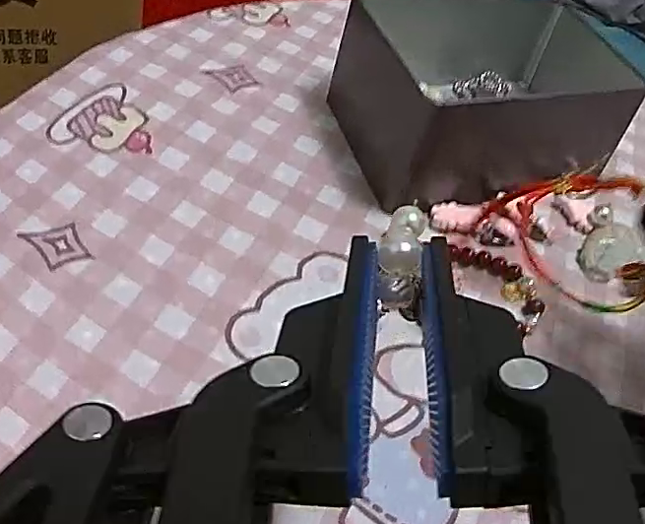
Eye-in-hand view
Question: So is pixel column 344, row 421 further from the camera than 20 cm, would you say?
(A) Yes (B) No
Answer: B

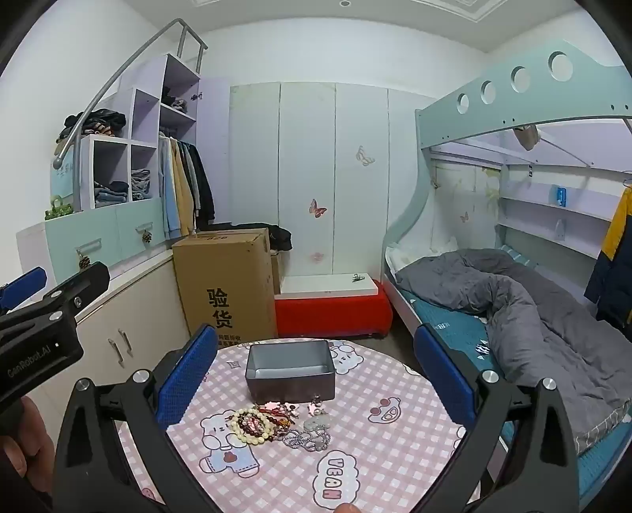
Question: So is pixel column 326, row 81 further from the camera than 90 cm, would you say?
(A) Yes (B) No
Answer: A

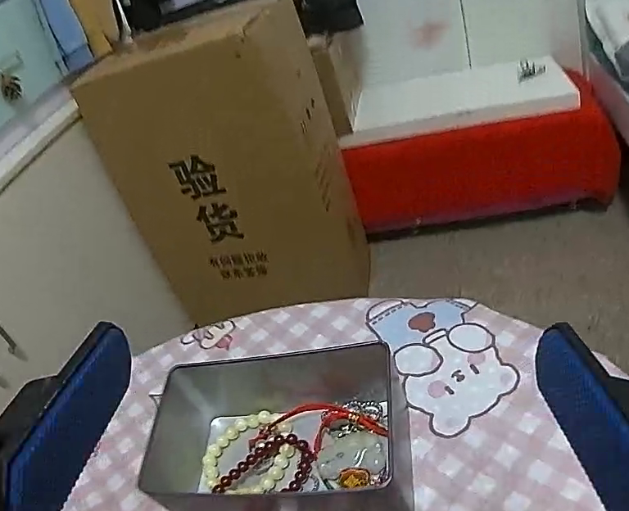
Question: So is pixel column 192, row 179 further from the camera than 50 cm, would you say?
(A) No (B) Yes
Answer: B

